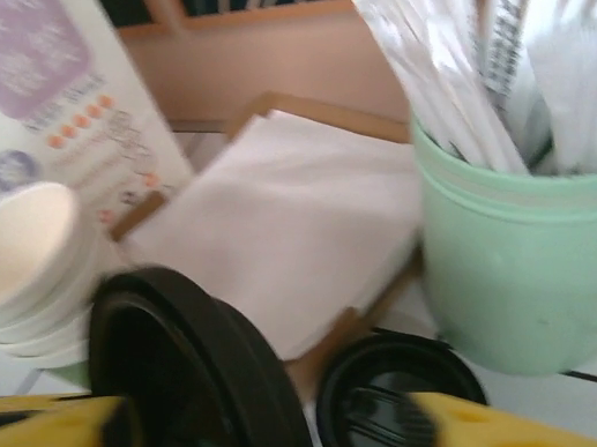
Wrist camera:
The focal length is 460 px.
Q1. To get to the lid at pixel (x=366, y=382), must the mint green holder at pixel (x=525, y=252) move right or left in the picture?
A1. Left.

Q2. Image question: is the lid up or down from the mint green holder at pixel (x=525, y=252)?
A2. Down.

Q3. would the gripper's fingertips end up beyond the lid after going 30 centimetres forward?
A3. Yes.

